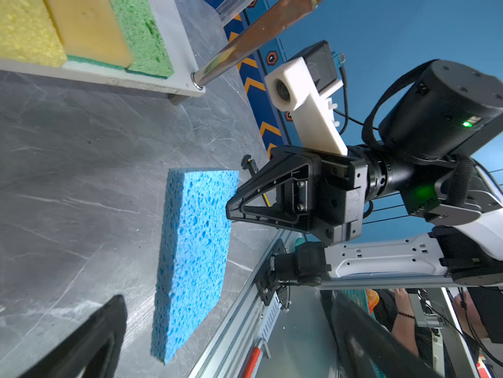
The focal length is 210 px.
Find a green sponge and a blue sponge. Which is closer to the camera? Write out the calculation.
Green sponge: at (142, 45), depth ≈ 26.4 cm
Blue sponge: at (195, 238), depth ≈ 14.1 cm
Compare the depths: 14.1 < 26.4
Answer: blue sponge
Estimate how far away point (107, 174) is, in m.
0.274
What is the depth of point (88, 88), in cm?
28.2
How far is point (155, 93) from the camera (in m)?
0.380
